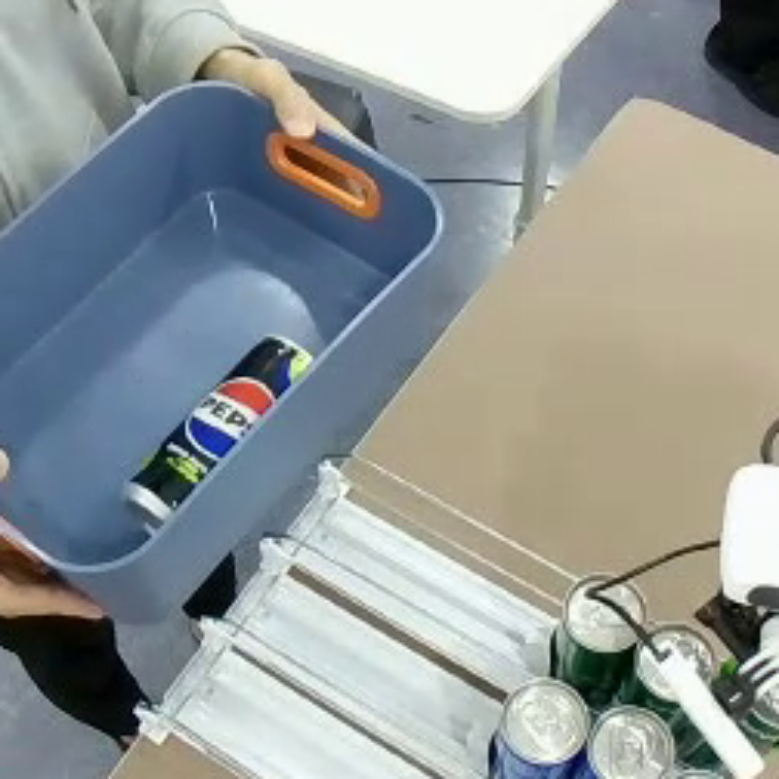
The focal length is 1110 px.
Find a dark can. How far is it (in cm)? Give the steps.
Pixel: (545, 718)
Edges: (501, 721), (573, 757)
Span in pixels = sqrt((573 - 501)^2 + (757 - 721)^2) = 80 px
Actual span ≈ 4.6 cm
Depth = focal length * actual span / span in pixels = 1110 * 4.6 / 80 = 63.8 cm
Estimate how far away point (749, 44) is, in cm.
221.3
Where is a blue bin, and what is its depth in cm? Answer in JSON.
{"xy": [208, 236], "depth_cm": 67.0}
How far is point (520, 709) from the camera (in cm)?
64.0
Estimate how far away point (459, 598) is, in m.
0.81
